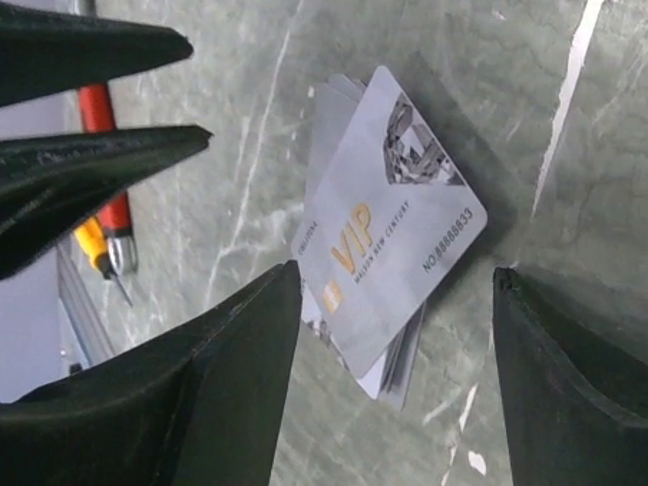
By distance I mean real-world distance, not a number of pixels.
* **Distance (the spot at pixel 597,177, the spot at pixel 615,238):** 1.3cm
* **measured depth of the spot at pixel 122,377:** 8.7cm
* **the spot at pixel 366,40 range from camera:** 18.1cm
* **the spot at pixel 495,188-the spot at pixel 261,449 closer to camera:** The spot at pixel 261,449
* **true distance the spot at pixel 366,40 to the spot at pixel 261,449:** 11.8cm
* **the spot at pixel 495,188 to the spot at pixel 122,377 dist:** 9.5cm
